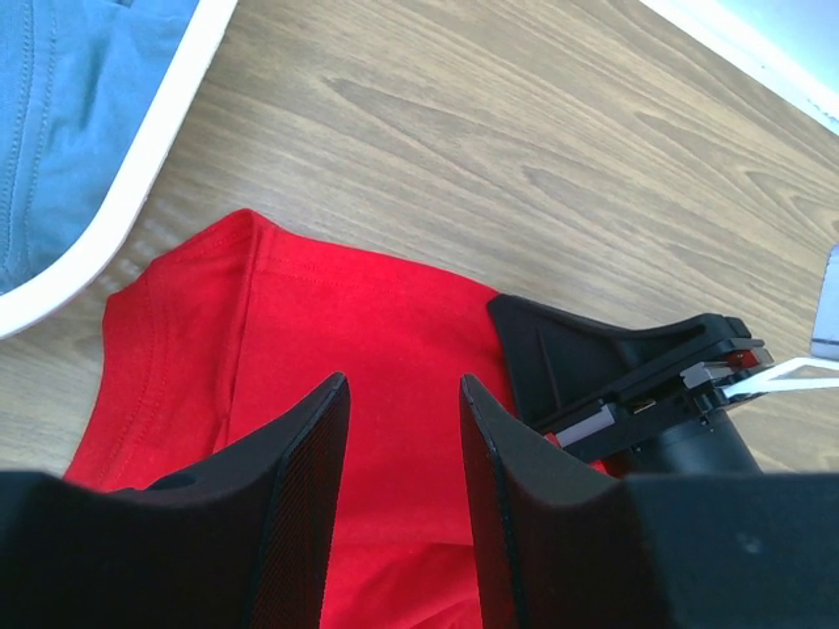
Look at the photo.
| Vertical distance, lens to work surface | 0.273 metres |
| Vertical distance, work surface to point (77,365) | 0.000 metres |
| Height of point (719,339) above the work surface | 0.123 metres |
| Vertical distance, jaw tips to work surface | 0.129 metres |
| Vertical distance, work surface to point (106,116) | 0.041 metres |
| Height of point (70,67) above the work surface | 0.045 metres |
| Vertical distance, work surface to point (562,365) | 0.055 metres |
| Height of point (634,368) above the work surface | 0.092 metres |
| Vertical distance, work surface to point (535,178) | 0.000 metres |
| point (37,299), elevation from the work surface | 0.087 metres |
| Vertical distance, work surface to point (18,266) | 0.035 metres |
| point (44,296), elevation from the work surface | 0.088 metres |
